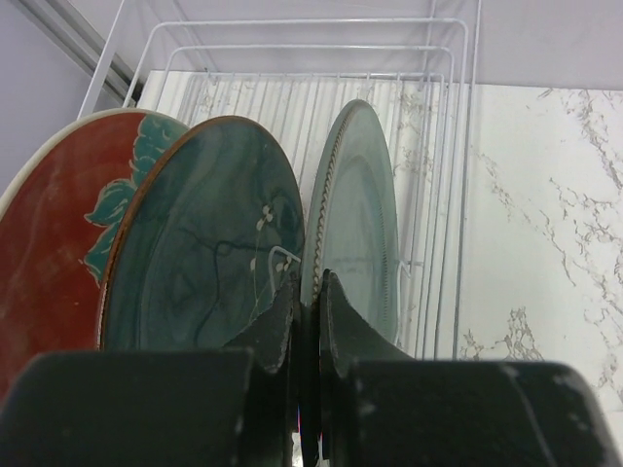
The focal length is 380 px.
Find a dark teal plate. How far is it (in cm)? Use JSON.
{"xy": [187, 281], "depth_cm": 20.0}
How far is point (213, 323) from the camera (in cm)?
22.9
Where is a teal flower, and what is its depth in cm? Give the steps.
Pixel: (159, 131)
Opposite edges: (85, 261), (167, 118)
Apparent span = sqrt((167 - 85)**2 + (261 - 118)**2) = 165 px
Actual span ~ 10.3 cm
Distance = focal length * actual span / apparent span = 380 * 10.3 / 165 = 23.7 cm
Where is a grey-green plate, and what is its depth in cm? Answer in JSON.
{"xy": [351, 240], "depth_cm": 20.2}
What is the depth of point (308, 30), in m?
0.363
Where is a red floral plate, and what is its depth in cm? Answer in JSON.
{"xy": [65, 201], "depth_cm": 19.6}
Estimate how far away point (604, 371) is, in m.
0.292
